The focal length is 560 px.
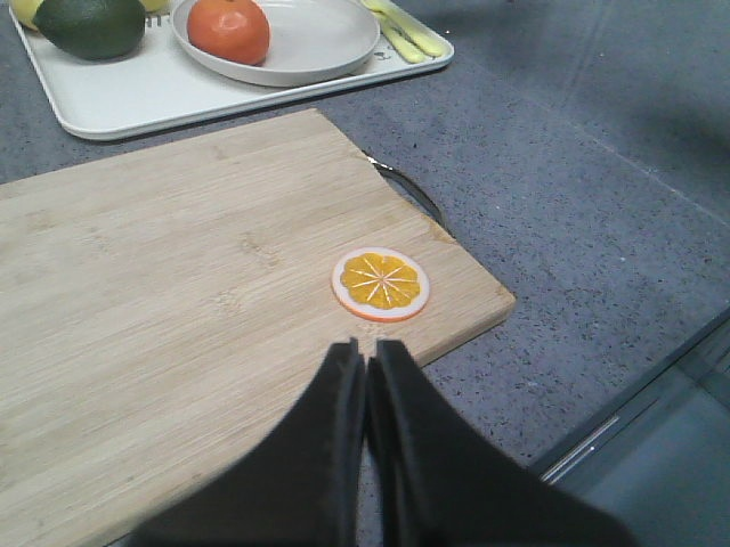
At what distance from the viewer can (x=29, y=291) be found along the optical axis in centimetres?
29.9

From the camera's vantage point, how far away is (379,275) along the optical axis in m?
0.33

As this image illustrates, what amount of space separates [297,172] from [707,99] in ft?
1.48

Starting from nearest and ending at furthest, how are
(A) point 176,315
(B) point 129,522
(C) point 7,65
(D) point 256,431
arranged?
(B) point 129,522
(D) point 256,431
(A) point 176,315
(C) point 7,65

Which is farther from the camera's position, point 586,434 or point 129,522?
point 586,434

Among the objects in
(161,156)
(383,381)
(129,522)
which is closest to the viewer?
(383,381)

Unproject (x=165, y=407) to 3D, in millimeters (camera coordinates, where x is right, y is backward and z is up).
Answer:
(-93, -261, -74)

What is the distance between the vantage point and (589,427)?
30.7cm

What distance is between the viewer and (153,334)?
0.945 feet

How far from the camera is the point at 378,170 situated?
43.0 centimetres

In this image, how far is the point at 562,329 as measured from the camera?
0.34 m

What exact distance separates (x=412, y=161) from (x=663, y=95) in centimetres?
31.0

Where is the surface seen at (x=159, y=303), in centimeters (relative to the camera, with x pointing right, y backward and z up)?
(-11.1, -30.2, -3.0)

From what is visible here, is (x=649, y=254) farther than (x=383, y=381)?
Yes

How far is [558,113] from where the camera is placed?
530mm

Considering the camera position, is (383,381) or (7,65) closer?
(383,381)

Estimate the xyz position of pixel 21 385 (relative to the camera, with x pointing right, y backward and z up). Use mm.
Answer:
(-159, -260, -64)

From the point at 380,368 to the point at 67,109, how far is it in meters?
0.43

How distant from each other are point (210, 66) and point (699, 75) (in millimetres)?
522

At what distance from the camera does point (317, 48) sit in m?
0.56

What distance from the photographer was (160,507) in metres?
0.23

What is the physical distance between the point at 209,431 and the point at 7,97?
352mm

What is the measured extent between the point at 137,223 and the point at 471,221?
22.4 cm
